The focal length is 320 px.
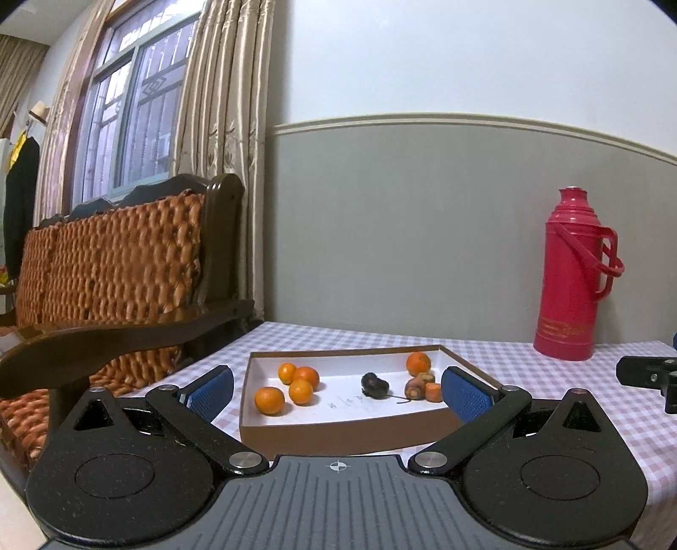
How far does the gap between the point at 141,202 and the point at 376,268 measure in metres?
0.751

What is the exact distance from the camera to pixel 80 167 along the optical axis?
4.346 feet

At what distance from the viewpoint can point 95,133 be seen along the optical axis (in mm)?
1382

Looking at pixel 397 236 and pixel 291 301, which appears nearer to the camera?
pixel 397 236

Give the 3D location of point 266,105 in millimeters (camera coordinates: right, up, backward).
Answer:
(-220, 573, -838)

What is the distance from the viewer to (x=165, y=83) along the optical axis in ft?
3.787

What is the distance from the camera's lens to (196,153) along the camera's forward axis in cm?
79.9

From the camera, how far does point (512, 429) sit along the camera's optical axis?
7.4 cm

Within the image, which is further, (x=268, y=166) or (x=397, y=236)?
(x=268, y=166)

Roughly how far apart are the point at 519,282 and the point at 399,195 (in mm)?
367

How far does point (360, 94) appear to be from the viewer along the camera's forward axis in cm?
75.4

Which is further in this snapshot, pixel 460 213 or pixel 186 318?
pixel 460 213

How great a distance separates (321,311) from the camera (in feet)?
2.778

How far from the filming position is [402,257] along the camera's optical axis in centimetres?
76.4

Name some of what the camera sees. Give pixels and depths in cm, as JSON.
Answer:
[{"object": "box", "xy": [338, 431], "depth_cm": 29.5}, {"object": "dark fruit", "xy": [374, 384], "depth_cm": 42.8}, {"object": "flask", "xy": [569, 274], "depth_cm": 52.2}]

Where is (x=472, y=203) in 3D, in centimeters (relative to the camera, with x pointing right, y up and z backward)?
(32.4, 21.3, -69.5)

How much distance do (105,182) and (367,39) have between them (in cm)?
159.3

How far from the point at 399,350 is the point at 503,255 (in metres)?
0.387
